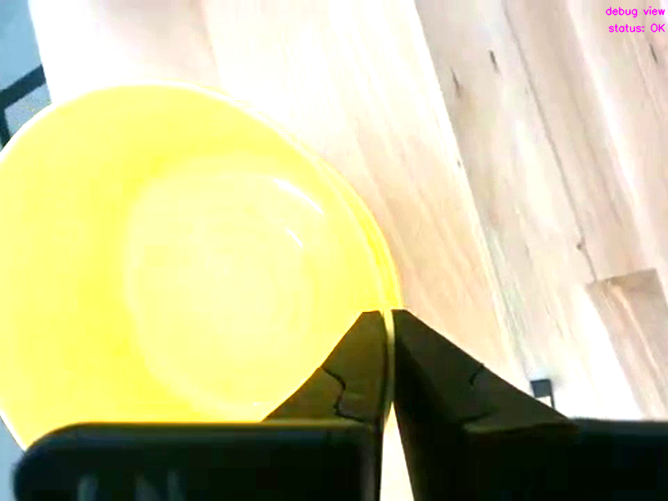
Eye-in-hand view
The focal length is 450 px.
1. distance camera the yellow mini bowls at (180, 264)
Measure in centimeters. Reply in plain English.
It's about 14.6 centimeters away.
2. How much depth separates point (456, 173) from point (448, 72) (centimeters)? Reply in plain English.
By about 14.1 centimeters.
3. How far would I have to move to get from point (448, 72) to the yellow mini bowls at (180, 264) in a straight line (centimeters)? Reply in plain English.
Roughly 23.7 centimeters.
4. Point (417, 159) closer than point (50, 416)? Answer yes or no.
No
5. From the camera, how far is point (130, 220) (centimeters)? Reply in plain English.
Around 14.7 centimeters.
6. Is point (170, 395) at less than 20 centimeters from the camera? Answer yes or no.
Yes
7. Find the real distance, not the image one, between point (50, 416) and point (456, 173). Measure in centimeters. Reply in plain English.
15.0 centimeters
